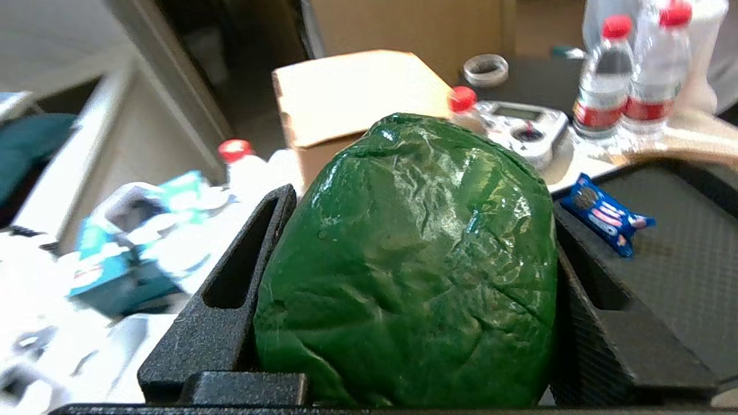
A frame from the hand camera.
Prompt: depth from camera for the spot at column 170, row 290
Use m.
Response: 0.643

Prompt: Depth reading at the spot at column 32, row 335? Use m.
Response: 0.541

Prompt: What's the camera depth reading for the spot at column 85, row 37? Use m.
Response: 1.881

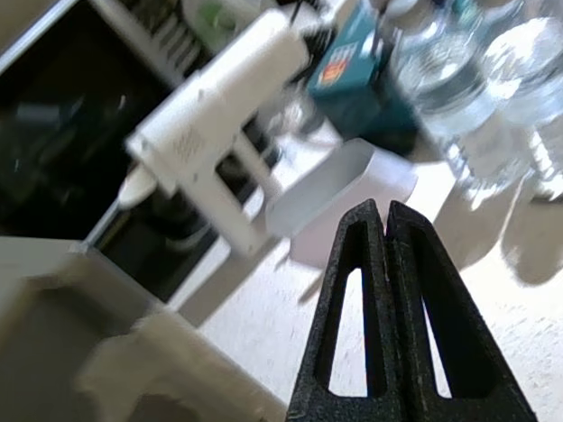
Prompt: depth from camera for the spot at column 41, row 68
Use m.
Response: 0.943

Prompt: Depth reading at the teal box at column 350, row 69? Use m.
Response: 0.692

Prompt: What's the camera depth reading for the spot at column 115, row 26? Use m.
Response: 1.017

